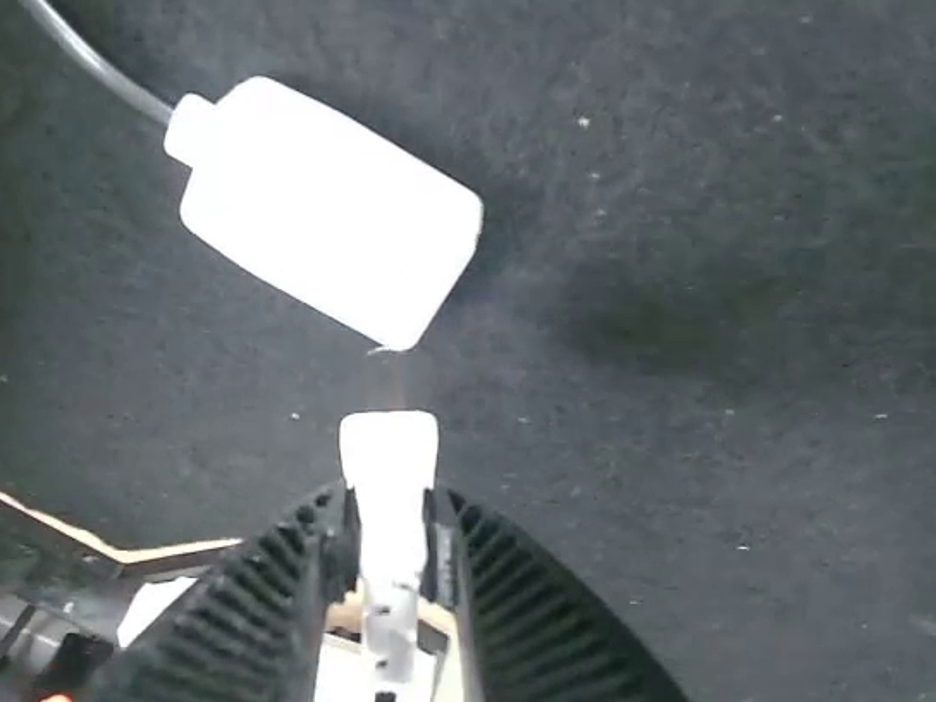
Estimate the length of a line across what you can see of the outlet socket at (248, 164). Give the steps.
Physical size ≈ 8.1 cm
Edge pixels: (77, 61), (451, 286)
Size in pixels = √((451 - 77)² + (286 - 61)²) = 436 px
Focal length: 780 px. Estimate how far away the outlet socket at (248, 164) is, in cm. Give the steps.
Depth = focal length × physical size / size in pixels = 780 × 8.1 / 436 = 14.5 cm
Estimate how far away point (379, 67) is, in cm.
13.7
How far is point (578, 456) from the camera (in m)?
0.19
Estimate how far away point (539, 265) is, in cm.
15.7
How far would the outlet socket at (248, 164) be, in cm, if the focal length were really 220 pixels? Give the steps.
Depth = focal length × physical size / size in pixels = 220 × 8.1 / 436 = 4.1 cm
